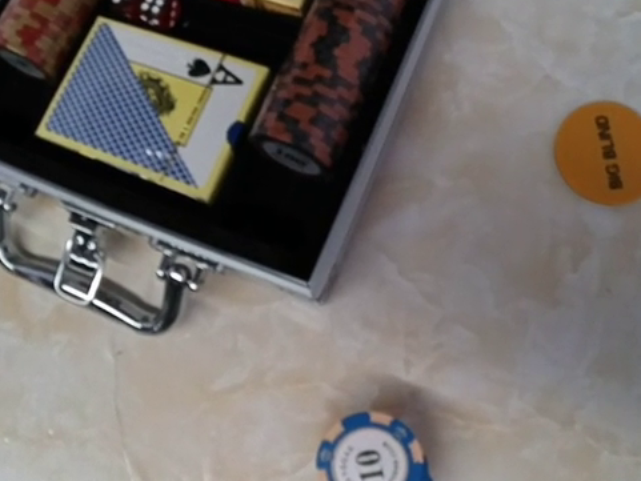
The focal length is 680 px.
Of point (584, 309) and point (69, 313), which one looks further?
point (69, 313)

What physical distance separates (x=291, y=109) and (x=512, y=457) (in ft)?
0.544

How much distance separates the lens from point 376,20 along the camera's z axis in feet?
0.890

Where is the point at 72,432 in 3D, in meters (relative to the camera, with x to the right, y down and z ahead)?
(-0.109, 0.085, 0.284)

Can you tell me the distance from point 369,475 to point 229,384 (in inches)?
2.90

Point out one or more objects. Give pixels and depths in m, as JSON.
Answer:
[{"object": "blue-and-white chip", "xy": [373, 471], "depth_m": 0.244}, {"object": "orange disc", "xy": [609, 155], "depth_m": 0.288}, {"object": "case", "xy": [251, 212], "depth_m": 0.277}, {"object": "blue-backed deck", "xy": [145, 103], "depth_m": 0.289}, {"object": "table", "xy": [531, 317], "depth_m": 0.278}]

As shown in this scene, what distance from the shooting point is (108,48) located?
0.976ft

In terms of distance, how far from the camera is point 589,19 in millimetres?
307

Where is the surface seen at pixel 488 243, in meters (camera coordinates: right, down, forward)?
(0.072, 0.001, 0.287)

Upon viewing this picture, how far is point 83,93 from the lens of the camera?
0.294 metres

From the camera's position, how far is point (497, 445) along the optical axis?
0.267 m

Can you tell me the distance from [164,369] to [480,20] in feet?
0.712

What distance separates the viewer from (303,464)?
273mm

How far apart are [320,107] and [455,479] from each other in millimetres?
158

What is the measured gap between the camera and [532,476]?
0.862 feet

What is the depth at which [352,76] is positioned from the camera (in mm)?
267

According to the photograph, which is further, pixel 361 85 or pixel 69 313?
pixel 69 313
